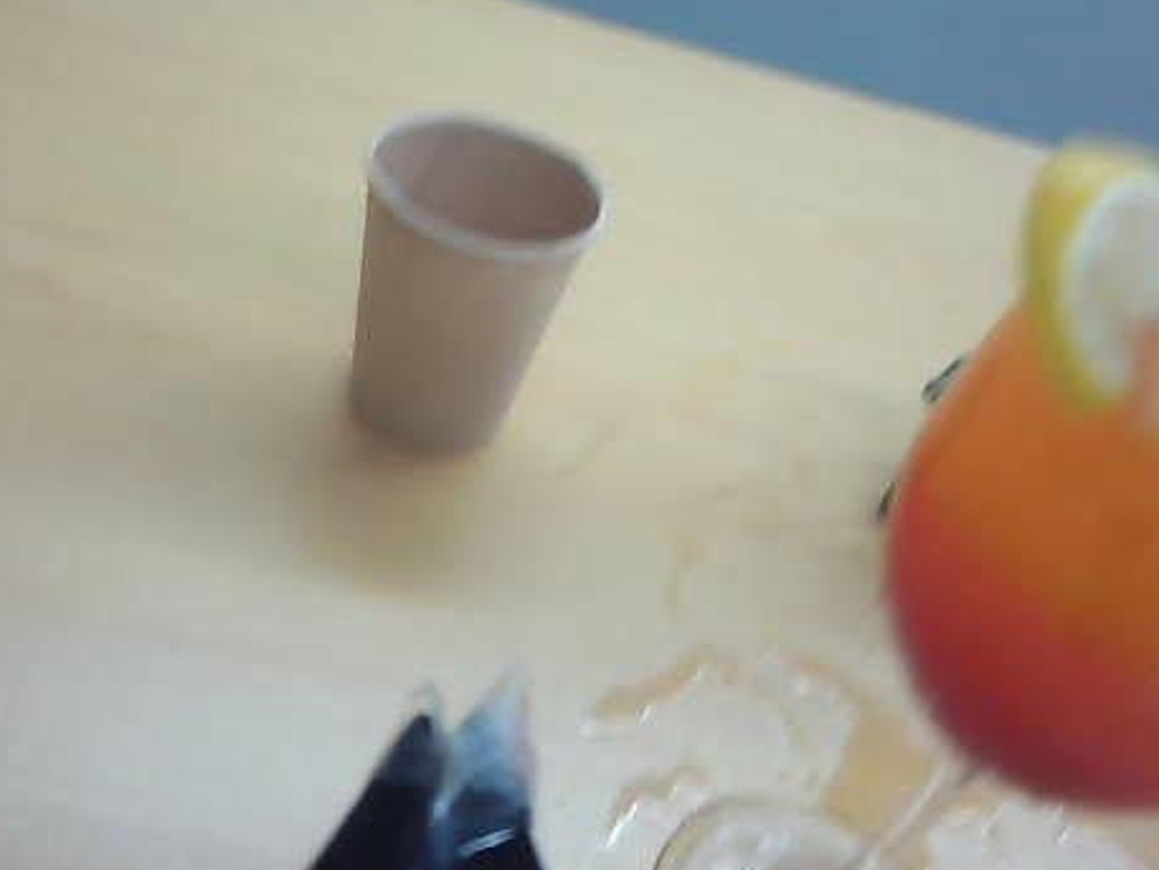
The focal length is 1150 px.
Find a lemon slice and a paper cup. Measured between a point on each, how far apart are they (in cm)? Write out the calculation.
Lemon slice: at (1134, 259), depth ≈ 15.4 cm
Paper cup: at (480, 209), depth ≈ 38.1 cm
Offset across the image ≈ 10.5 cm
Depth offset = 38.1 - 15.4 = 22.7 cm
Straight-line distance = √(offset across the image² + depth offset²) = √(10.5² + 22.7²) = 25.0 cm
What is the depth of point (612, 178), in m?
0.563
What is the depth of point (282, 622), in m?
0.312
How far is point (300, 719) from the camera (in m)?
0.291
